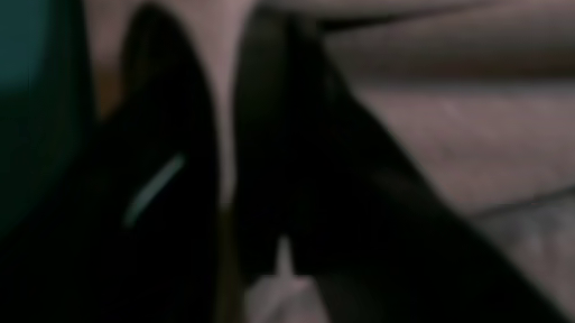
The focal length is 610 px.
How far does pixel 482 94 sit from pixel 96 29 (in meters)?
0.095

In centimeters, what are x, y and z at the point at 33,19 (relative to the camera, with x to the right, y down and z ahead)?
(-5.6, -3.1, 12.9)

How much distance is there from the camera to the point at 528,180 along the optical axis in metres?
0.156

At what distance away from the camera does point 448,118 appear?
6.00 inches

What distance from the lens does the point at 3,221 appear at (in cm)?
12.5

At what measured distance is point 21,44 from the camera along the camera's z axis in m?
0.128

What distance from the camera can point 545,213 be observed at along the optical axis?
161mm

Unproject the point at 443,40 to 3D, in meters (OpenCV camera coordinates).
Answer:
(0.038, -0.030, 0.151)

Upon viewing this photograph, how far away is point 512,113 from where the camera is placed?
0.515ft

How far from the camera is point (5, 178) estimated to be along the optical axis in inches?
4.94

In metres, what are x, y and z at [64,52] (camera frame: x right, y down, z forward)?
(-0.049, -0.024, 0.130)

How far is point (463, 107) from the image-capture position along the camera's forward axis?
6.06 inches

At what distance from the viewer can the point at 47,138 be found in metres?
0.128
